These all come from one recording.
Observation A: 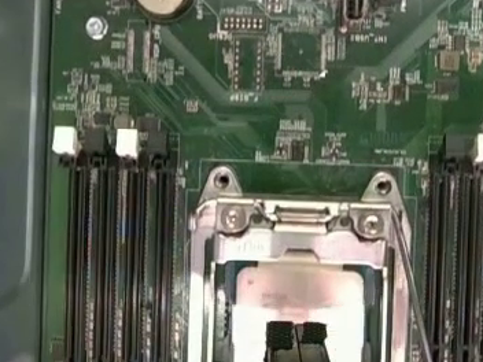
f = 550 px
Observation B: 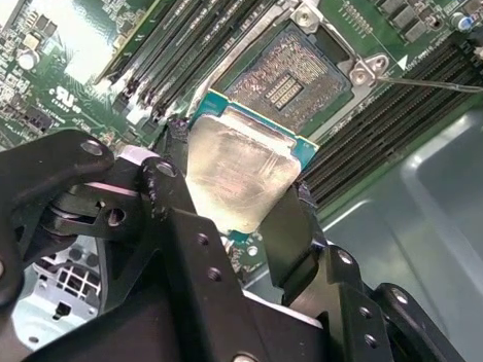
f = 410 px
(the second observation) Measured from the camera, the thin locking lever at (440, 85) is 23.9 centimetres away.
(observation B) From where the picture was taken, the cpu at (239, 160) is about 14.5 centimetres away.
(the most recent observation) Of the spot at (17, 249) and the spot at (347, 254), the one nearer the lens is the spot at (17, 249).
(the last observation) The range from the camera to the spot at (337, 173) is 27.0 centimetres.
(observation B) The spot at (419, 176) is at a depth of 25.9 centimetres.
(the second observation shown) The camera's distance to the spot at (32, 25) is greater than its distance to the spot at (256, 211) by 5.4 centimetres.
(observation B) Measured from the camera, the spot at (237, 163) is 14.6 centimetres away.
